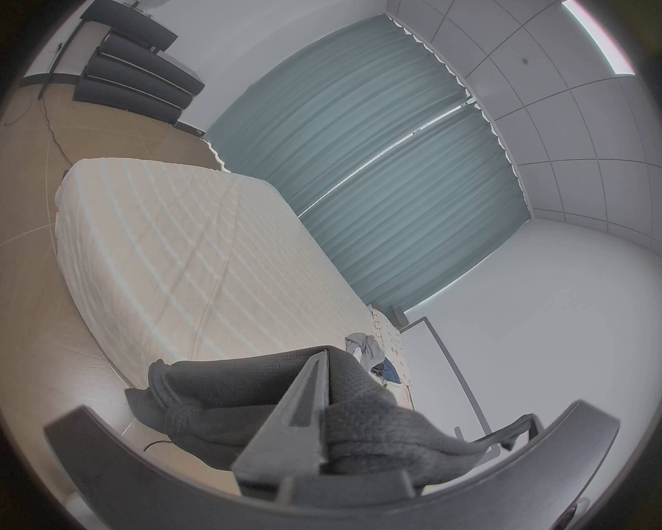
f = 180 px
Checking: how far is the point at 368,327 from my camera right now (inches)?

Approx. 54.9 in.

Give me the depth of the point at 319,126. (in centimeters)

Approx. 156.6 cm.

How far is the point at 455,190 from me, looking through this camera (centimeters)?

Approx. 162.8 cm.

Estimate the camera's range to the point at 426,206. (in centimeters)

Approx. 172.2 cm.

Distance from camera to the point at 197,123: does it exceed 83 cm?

Yes.

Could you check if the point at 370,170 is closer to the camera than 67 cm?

No.

